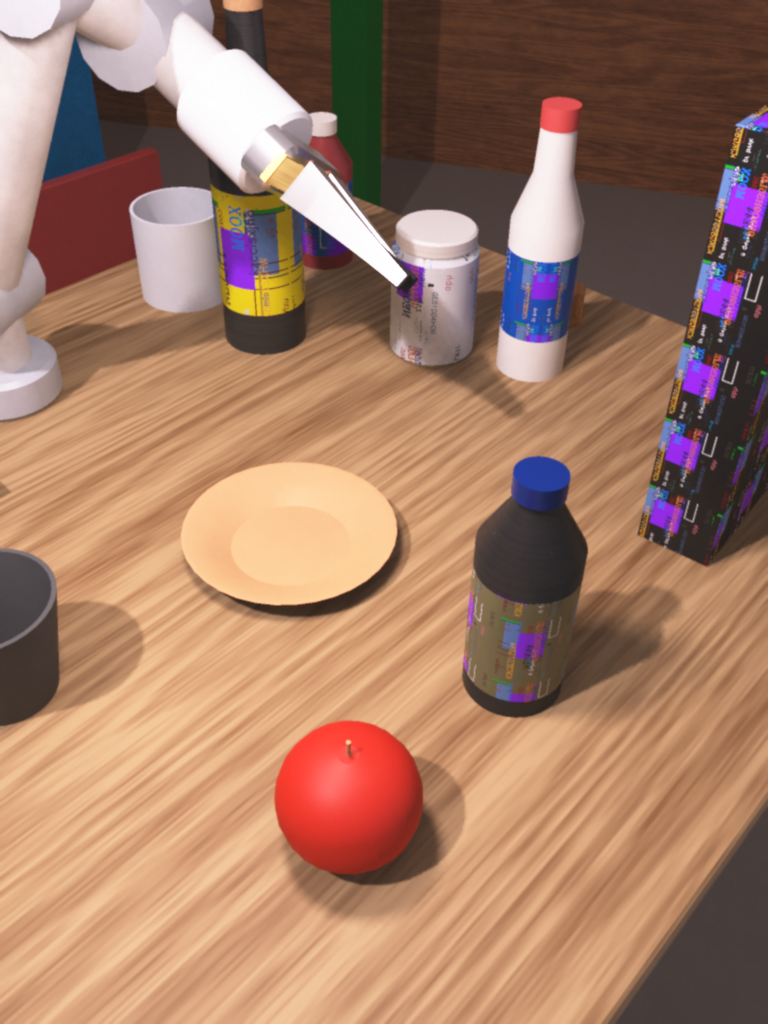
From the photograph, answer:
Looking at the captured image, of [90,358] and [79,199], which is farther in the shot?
[79,199]

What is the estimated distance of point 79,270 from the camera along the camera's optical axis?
9.676 ft

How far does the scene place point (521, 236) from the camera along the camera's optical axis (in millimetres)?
813

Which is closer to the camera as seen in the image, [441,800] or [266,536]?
[441,800]

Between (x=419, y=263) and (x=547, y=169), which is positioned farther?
(x=419, y=263)

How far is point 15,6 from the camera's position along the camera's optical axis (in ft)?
1.972

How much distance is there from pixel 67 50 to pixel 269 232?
0.758ft

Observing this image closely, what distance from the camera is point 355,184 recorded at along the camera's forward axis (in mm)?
3046

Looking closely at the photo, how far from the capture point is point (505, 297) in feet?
2.825

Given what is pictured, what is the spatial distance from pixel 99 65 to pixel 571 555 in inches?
18.84

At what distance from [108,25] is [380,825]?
53.1 cm

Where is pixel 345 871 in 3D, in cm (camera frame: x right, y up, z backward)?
(-1.9, -18.0, -50.1)

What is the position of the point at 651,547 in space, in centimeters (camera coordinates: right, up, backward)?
(19.4, -2.6, -72.7)

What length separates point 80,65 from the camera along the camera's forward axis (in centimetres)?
312.2

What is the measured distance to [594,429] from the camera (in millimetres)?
837

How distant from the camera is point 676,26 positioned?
3208 millimetres

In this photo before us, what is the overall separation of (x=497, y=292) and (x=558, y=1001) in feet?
2.310
